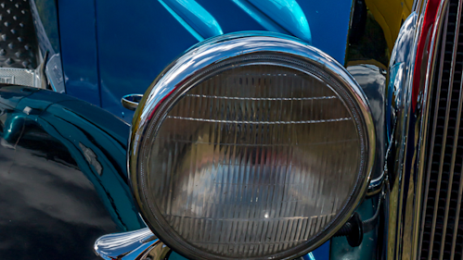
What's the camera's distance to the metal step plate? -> 2551 mm
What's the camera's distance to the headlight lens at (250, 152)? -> 1182 mm
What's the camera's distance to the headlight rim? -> 1163 mm
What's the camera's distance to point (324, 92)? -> 1182 mm
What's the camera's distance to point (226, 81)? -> 1173 mm
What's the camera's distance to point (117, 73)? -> 1970 mm
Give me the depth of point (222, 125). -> 1177 mm
